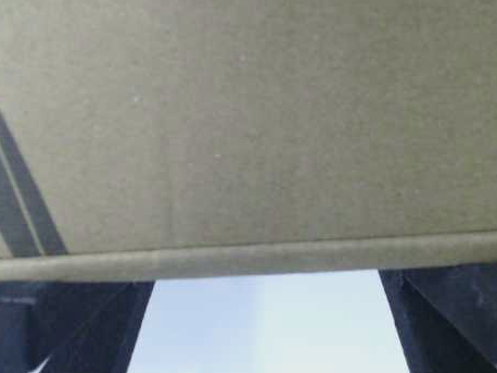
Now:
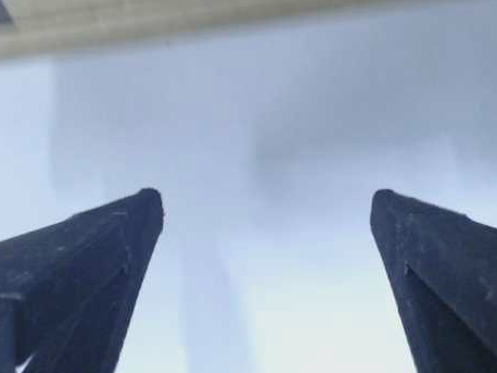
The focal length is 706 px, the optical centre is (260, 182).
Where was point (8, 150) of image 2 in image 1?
hidden
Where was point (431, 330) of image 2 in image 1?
on the gripper
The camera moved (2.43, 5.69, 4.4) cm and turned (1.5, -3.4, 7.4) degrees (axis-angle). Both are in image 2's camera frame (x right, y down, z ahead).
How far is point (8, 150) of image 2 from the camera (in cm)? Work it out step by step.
In image 1: hidden, so can't triangulate
Depth by eye ≈ 21.6 cm
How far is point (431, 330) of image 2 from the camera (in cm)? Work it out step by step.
In image 1: it moves with the camera, so can't triangulate
Depth by eye ≈ 13.1 cm
